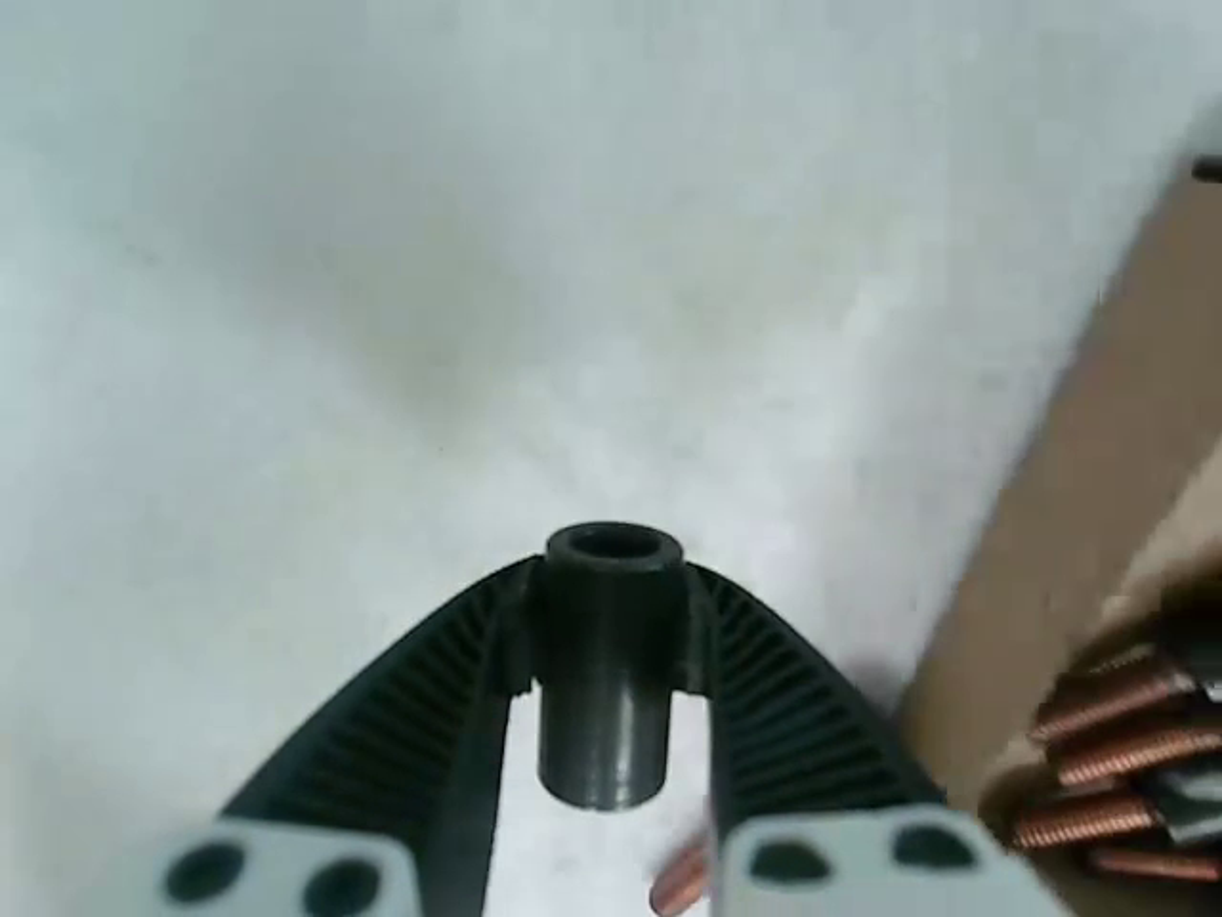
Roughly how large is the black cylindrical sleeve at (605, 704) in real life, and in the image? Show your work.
True span: about 4.1 cm
Endpoints: (599, 809), (616, 523)
Span in the image = sqrt((616 - 599)^2 + (809 - 523)^2) = 287 px
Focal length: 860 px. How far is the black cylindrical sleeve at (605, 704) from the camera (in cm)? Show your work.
Distance = focal length * true span / span in the image = 860 * 4.1 / 287 = 12.3 cm
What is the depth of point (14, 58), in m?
0.13
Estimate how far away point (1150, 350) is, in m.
0.14
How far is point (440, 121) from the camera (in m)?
0.13
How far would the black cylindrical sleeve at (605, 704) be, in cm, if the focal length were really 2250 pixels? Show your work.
Distance = focal length * true span / span in the image = 2250 * 4.1 / 287 = 32.1 cm
